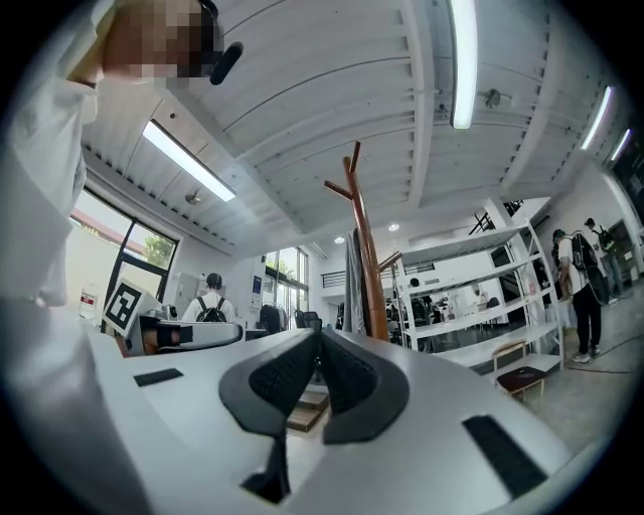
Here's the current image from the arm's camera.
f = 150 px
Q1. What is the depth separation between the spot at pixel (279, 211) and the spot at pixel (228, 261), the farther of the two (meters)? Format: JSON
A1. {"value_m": 1.09}

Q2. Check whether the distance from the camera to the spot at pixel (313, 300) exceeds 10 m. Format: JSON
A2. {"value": false}

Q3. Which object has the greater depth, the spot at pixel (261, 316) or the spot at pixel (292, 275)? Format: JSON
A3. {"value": "spot at pixel (292, 275)"}

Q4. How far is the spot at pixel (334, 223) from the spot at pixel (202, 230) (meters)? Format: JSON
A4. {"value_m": 2.64}

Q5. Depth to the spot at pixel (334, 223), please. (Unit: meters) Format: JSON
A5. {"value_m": 2.55}

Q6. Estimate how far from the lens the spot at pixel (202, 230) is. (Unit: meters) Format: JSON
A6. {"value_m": 2.61}

